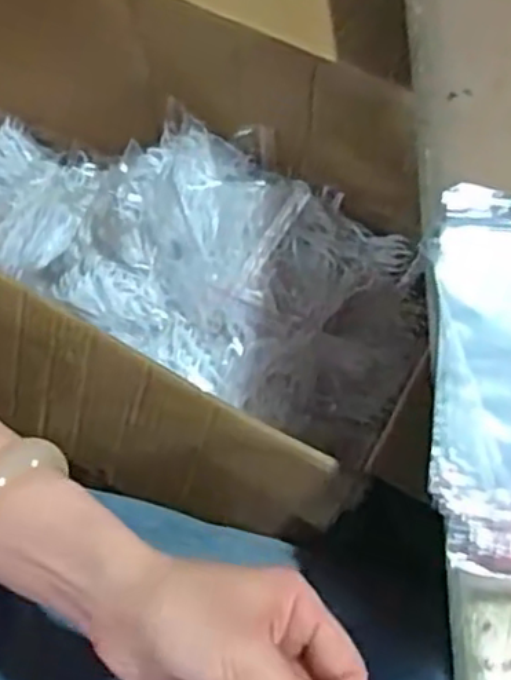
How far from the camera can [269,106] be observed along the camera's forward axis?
2.518 feet

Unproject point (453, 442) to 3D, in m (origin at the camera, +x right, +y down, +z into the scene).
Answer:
(0.099, 0.052, 0.422)

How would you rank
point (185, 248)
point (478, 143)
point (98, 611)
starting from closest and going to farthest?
point (98, 611) → point (478, 143) → point (185, 248)

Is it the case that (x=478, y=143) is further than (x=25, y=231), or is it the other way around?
(x=25, y=231)

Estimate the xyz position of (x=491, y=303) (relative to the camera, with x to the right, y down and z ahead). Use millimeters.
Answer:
(127, -19, 457)

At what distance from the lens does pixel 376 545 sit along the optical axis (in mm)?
537

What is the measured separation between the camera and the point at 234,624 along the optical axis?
0.317m

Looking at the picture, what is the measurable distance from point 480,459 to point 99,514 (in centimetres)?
19.0

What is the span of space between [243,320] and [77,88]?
35.2cm

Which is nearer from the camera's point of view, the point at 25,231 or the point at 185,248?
the point at 185,248

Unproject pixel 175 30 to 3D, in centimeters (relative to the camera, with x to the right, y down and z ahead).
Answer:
(-7.3, -27.5, 74.4)

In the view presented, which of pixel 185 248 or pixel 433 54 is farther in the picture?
pixel 185 248

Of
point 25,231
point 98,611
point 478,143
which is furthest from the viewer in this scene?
point 25,231

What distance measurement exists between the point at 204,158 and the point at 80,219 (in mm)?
137

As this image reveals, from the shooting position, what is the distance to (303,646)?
0.344 meters

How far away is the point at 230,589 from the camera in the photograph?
329 millimetres

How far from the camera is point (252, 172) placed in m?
0.797

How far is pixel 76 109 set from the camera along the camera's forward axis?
934 millimetres

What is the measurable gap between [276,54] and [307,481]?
1.210 ft

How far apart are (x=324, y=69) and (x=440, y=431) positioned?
36.9cm

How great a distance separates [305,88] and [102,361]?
0.317 m

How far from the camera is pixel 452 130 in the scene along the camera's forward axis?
1.717ft

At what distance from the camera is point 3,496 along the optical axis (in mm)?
354
